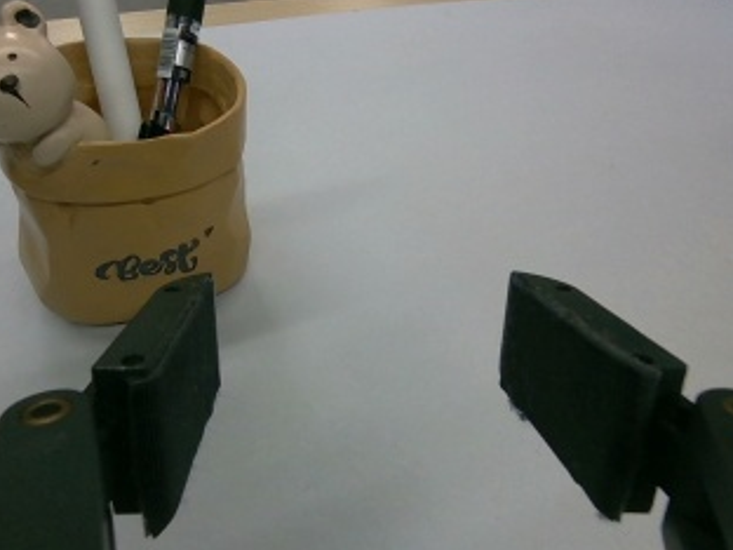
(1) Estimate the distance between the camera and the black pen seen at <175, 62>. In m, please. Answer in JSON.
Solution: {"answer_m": 0.161}
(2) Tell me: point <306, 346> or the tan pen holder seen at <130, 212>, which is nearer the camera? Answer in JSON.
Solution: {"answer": "tan pen holder seen at <130, 212>"}
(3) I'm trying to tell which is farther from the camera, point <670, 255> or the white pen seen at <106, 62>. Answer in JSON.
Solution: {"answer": "point <670, 255>"}
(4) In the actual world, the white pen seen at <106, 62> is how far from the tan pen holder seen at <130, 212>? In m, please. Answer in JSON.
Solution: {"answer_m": 0.055}
